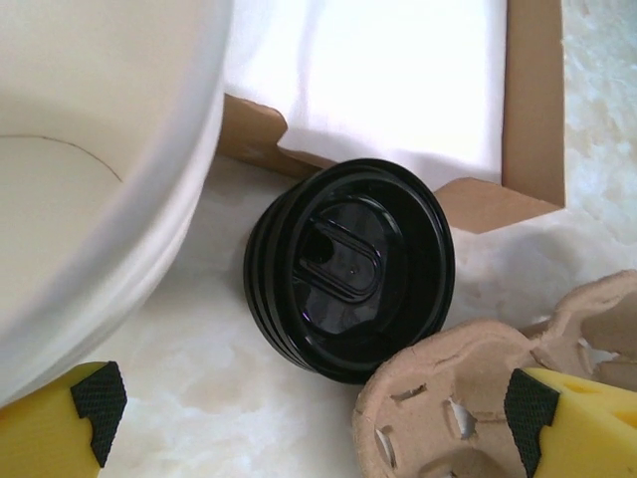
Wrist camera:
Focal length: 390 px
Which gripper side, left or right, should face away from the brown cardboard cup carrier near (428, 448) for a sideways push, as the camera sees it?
Left.

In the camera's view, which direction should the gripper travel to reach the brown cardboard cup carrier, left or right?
Right.

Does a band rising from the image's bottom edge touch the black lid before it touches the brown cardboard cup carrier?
No.

